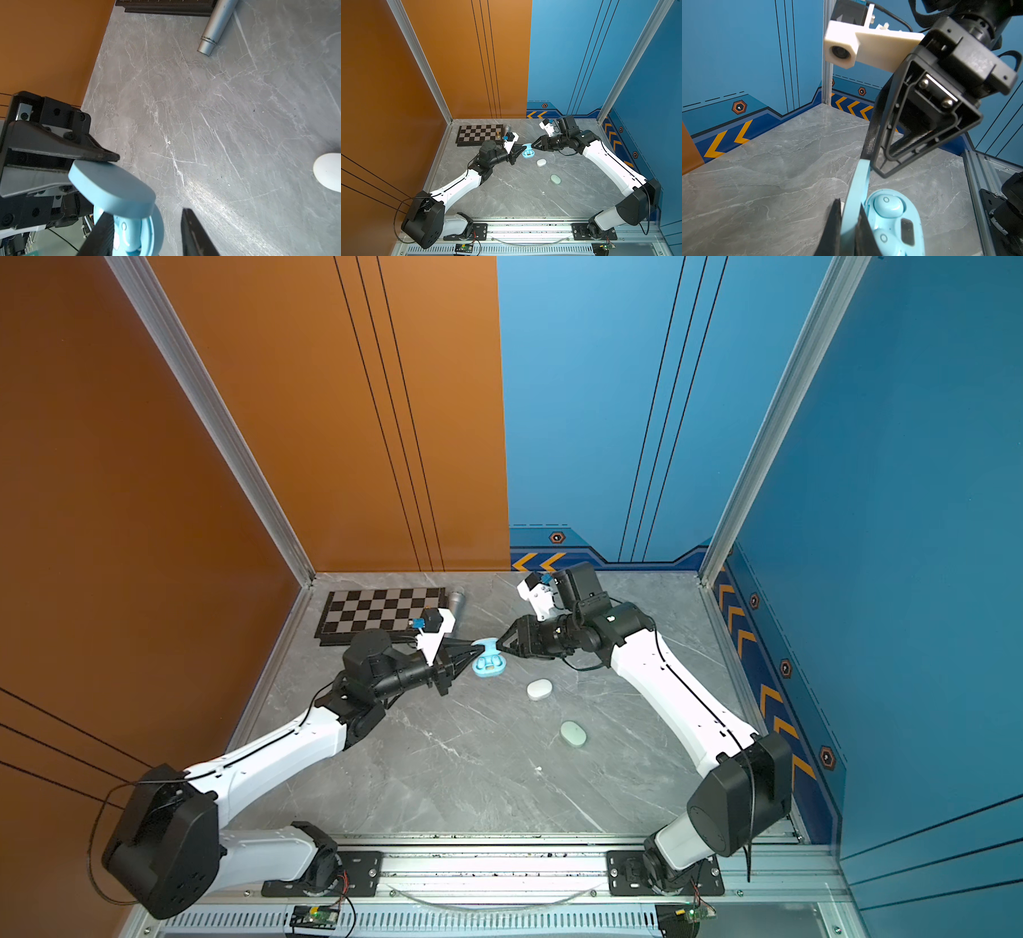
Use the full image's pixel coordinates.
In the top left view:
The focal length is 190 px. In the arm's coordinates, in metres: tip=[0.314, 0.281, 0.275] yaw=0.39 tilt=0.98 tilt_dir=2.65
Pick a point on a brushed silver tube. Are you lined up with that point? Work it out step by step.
Brushed silver tube: at (226, 3)
Where the gripper would land if it went straight down: (145, 217)
Error right in the picture ≈ -0.019 m (measured in the arm's xy plane; from this camera angle, the point appears right of the landing spot)
Error up in the picture ≈ 0.265 m
Picture right, in the arm's axes = (cos(yaw), sin(yaw)) = (cos(0.39), sin(0.39)) = (0.925, 0.380)
Picture up, in the arm's axes = (-sin(yaw), cos(yaw)) = (-0.380, 0.925)
Move = error right × picture right + error up × picture up = -0.019 × (0.925, 0.380) + 0.265 × (-0.380, 0.925) = (-0.118, 0.238) m
Goal = tip + move = (0.314, 0.281) + (-0.118, 0.238) = (0.196, 0.519) m
Length of the move = √((-0.118)² + 0.238²) = 0.266 m
Lined up (within 0.02 m)? 0.266 ≥ 0.02, so no
